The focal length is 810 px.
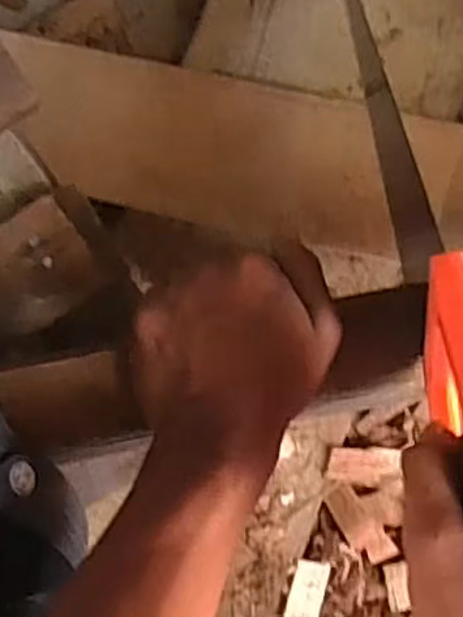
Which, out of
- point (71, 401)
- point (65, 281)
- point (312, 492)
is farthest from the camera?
point (312, 492)

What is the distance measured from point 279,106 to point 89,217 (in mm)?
169

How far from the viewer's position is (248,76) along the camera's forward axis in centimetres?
56.5

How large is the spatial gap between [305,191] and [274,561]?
239mm

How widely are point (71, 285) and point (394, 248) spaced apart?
0.699 feet

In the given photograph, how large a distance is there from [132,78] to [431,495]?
368 millimetres

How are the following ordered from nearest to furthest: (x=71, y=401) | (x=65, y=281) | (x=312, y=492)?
1. (x=71, y=401)
2. (x=65, y=281)
3. (x=312, y=492)

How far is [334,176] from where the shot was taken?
537 millimetres

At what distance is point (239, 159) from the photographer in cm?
54.2

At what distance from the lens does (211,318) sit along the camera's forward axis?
37.9cm

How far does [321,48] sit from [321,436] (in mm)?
258

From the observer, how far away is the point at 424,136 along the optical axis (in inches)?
21.29

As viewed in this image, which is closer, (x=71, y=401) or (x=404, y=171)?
(x=71, y=401)

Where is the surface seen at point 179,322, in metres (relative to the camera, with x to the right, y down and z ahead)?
(-0.025, 0.007, 0.383)

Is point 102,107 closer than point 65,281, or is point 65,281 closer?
point 65,281

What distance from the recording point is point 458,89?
559 mm

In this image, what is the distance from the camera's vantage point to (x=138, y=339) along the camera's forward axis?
388mm

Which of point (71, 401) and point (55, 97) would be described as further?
point (55, 97)

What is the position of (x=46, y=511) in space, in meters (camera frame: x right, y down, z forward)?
(-0.090, 0.098, 0.383)

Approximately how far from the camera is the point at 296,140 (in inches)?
21.30

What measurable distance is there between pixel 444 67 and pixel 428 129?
2.02 inches

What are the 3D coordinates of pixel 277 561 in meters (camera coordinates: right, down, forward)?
(0.029, 0.160, 0.498)

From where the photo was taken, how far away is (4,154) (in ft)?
1.505
